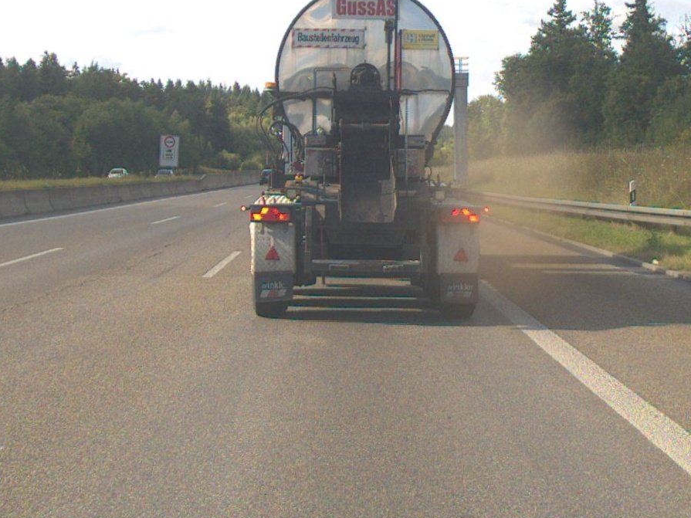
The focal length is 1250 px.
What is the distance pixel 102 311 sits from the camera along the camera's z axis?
14.0 metres

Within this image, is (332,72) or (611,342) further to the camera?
(332,72)

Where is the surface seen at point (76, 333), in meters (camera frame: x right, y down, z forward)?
(-2.56, 0.67, 11.99)

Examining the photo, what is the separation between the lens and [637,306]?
14820 millimetres

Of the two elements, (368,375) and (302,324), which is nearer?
(368,375)

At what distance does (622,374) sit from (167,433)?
405 centimetres

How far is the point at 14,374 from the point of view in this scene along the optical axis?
9677mm

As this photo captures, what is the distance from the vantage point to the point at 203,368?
1000cm

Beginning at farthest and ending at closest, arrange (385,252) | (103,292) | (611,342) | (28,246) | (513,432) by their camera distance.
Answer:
(28,246) > (103,292) > (385,252) > (611,342) > (513,432)

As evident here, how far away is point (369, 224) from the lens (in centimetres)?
1289

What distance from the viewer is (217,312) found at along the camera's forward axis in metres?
13.8

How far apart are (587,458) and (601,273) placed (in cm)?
1327

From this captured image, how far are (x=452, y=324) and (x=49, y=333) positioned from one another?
4.06 meters

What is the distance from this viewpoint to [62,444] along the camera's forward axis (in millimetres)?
7112

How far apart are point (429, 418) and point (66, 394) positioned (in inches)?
101

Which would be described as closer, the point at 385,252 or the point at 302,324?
the point at 302,324

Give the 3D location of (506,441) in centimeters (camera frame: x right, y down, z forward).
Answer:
(94, 101, 734)

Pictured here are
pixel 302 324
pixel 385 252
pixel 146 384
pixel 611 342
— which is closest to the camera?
pixel 146 384

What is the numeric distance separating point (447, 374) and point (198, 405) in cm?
222

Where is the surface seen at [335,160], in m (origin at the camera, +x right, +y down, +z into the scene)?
(-0.11, -1.01, 13.38)

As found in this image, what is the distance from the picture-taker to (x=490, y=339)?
1190 cm

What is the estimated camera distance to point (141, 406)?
8358 millimetres

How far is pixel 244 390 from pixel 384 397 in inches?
43.2
